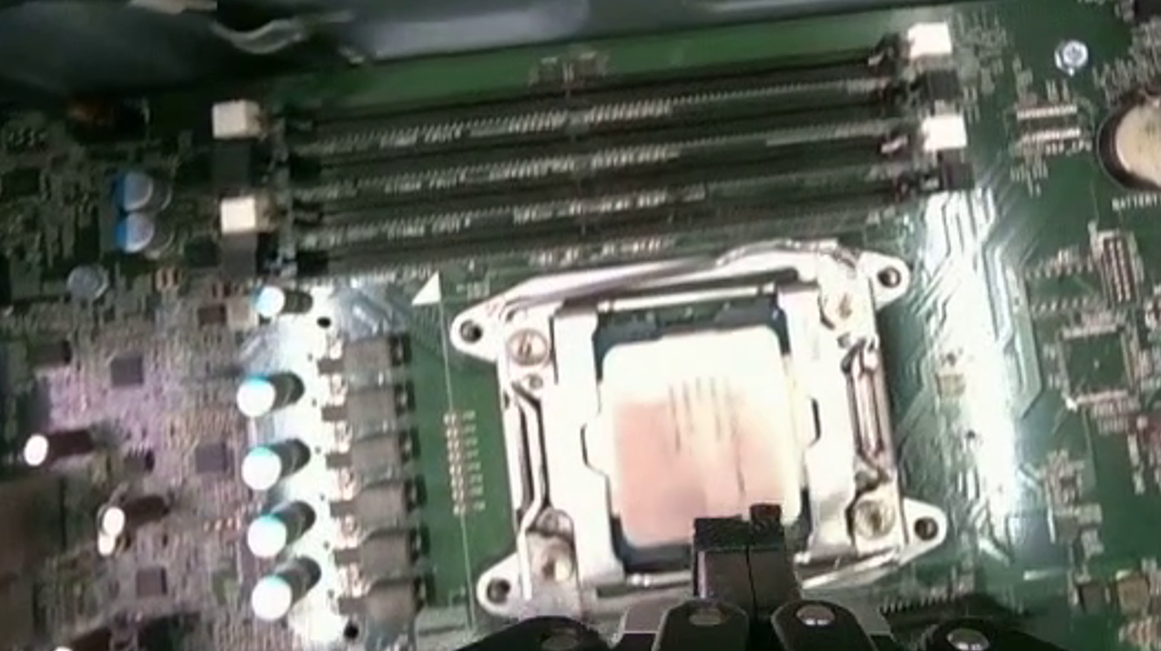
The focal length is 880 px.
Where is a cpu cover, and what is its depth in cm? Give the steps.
Location: (555, 430)
Edges: (505, 453), (887, 402)
Size in pixels = √((887 − 505)² + (453 − 402)²) = 385 px
Real size ≈ 8.3 cm
Distance = focal length × real size / size in pixels = 880 × 8.3 / 385 = 19.0 cm
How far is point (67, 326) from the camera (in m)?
0.19
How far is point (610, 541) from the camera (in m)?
0.18
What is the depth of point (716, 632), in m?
0.10
